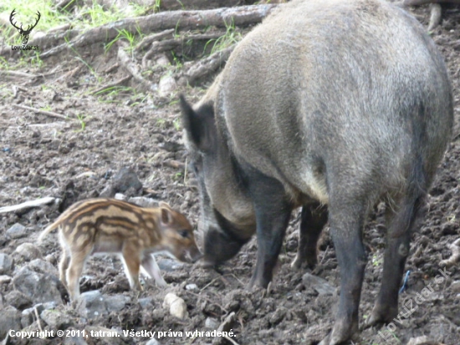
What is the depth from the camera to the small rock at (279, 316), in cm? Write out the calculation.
Opposite edges: (285, 307), (271, 324)
True size across the view ≈ 12.7 cm
Size in pixels = √((285 − 271)² + (324 − 307)²) = 22 px
Focal length ≈ 1520 px
Depth = focal length × true size / size in pixels = 1520 × 12.7 / 22 = 877.5 cm
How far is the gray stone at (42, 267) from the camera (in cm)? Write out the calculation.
Opposite edges: (27, 263), (58, 271)
True size across the view ≈ 20.4 cm
Size in pixels = √((58 − 27)² + (271 − 263)²) = 32 px
Depth = focal length × true size / size in pixels = 1520 × 20.4 / 32 = 969.0 cm
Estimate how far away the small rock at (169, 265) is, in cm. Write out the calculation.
Opposite edges: (157, 264), (184, 265)
True size across the view ≈ 18.8 cm
Size in pixels = √((184 − 157)² + (265 − 264)²) = 27 px
Depth = focal length × true size / size in pixels = 1520 × 18.8 / 27 = 1058.4 cm
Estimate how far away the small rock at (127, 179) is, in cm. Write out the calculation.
Opposite edges: (111, 183), (142, 183)
True size across the view ≈ 25.0 cm
Size in pixels = 142 − 111 = 31 px
Depth = focal length × true size / size in pixels = 1520 × 25.0 / 31 = 1225.8 cm
